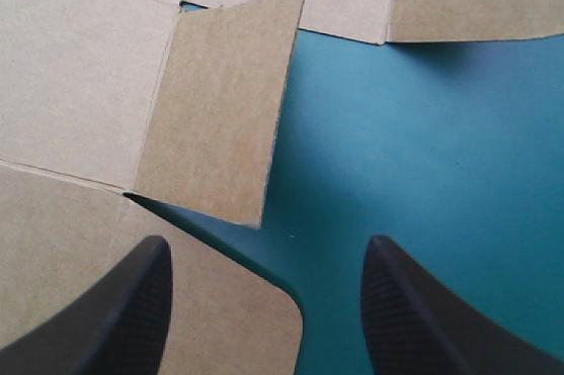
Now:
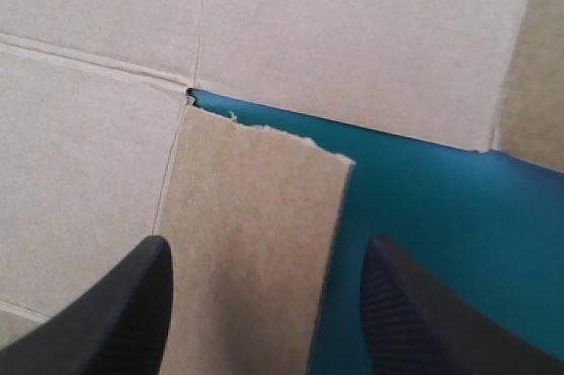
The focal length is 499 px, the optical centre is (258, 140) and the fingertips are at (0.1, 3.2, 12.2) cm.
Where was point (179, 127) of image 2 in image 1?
[173, 29]
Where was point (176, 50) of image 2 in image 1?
out of view
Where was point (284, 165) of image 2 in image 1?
[261, 14]
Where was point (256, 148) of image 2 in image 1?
[240, 13]
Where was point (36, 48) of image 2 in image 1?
out of view
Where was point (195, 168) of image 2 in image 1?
[189, 47]
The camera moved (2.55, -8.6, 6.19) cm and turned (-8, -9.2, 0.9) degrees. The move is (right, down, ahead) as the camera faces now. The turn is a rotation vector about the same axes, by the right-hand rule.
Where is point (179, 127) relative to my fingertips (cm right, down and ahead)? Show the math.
Match in image 1: (173, 29)
Lens distortion: small
Corrected for the turn = (173, 29) rotated by (8, 9.2, -0.9) degrees = (250, -44)
Parallax in y = -44 - 127 = -171 px
Pixels from centre = -44 - 140 = -184 px
Depth = (focal length * move down - pixels from centre * move ahead) / parallax = (499 * (-8.6) - (-184) * 6.19) / (-171) = (-4291.4 - (-1138.96)) / (-171) = -3152.44 / (-171) = 18.4 cm
Right of the camera = (x - centre x) * depth / focal length = (179 - 258) * 18.4 / 499 = -2.9 cm
Down from the camera = (y - centre y) * depth / focal length = (127 - 140) * 18.4 / 499 = -0.5 cm
From the fingertips = (right, down, depth) - fingertips = (-2.9, -0.5, 18.4) - (0.1, 3.2, 12.2) = (-3.0, -3.7, 6.2) cm
Would the fingertips close on that exact spot? no
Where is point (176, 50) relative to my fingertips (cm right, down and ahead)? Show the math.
Match in image 1: out of view, so can't triangulate
Estimated depth ~ 18.3 cm
Right of the camera = (x - centre x) * depth / focal length = (176 - 258) * 18.3 / 499 = -3.0 cm
Down from the camera = (y - centre y) * depth / focal length = (50 - 140) * 18.3 / 499 = -3.3 cm
From the fingertips = (right, down, depth) - fingertips = (-3.0, -3.3, 18.3) - (0.1, 3.2, 12.2) = (-3.1, -6.5, 6.1) cm
Would the fingertips close on that exact spot? no
